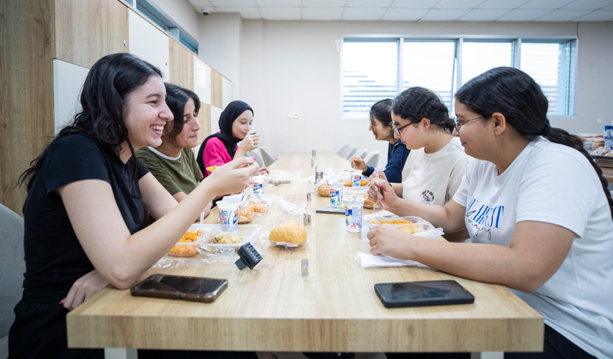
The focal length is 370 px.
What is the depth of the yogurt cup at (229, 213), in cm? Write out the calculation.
Endpoints: (224, 201), (224, 225)
True size: about 8.4 cm
Size in pixels = 225 - 201 = 24 px
Distance = focal length * true size / size in pixels = 370 * 8.4 / 24 = 129.5 cm
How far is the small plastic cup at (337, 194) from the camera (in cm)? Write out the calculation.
Endpoints: (336, 182), (336, 206)
True size: about 11.3 cm
Size in pixels = 206 - 182 = 24 px
Distance = focal length * true size / size in pixels = 370 * 11.3 / 24 = 174.2 cm
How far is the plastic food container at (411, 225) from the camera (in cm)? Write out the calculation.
Endpoints: (362, 227), (442, 229)
True size: about 25.6 cm
Size in pixels = sqrt((442 - 362)^2 + (229 - 227)^2) = 80 px
Distance = focal length * true size / size in pixels = 370 * 25.6 / 80 = 118.4 cm
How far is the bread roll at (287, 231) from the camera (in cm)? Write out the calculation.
Endpoints: (270, 232), (307, 236)
True size: about 11.5 cm
Size in pixels = sqrt((307 - 270)^2 + (236 - 232)^2) = 37 px
Distance = focal length * true size / size in pixels = 370 * 11.5 / 37 = 115.0 cm
